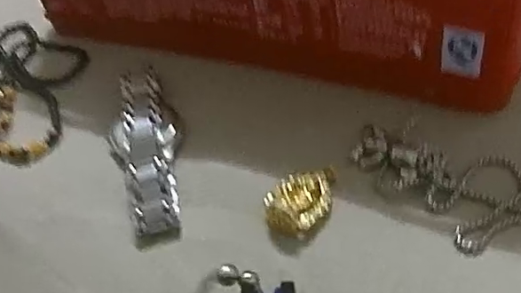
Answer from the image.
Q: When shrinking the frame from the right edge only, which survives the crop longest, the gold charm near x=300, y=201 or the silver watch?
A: The silver watch.
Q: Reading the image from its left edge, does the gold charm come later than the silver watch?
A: Yes.
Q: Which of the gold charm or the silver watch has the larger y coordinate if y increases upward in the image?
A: The silver watch.
